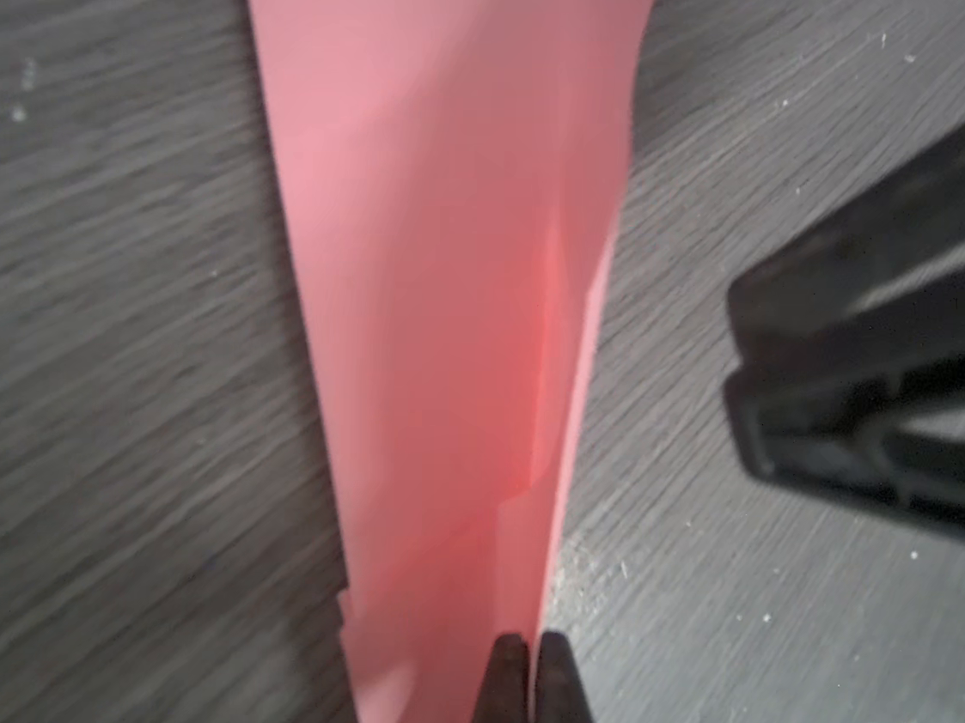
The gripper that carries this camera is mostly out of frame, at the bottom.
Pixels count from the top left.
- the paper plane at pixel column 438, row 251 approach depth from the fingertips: 4.6 cm.
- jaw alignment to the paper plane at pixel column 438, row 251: 1.5 cm left and 5.3 cm up.
